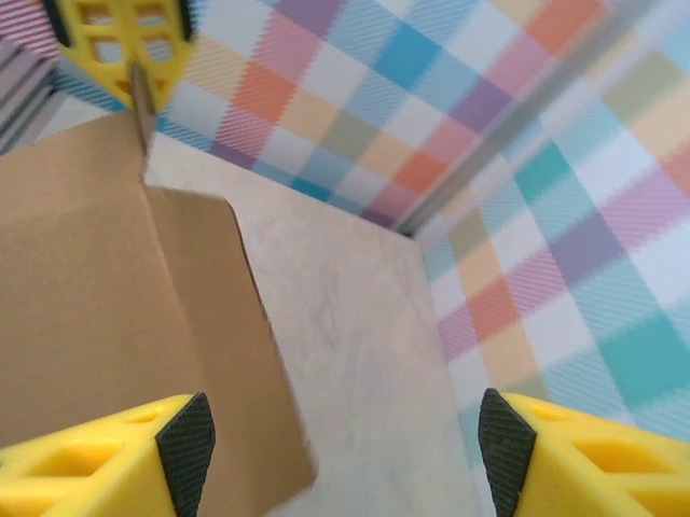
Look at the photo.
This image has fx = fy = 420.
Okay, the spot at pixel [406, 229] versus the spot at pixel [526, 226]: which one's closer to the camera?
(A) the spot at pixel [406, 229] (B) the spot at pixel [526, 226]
(B) the spot at pixel [526, 226]
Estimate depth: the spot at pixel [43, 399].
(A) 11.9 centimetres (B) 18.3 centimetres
(B) 18.3 centimetres
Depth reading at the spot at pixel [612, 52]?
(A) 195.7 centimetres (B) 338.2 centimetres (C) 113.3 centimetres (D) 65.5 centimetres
(D) 65.5 centimetres
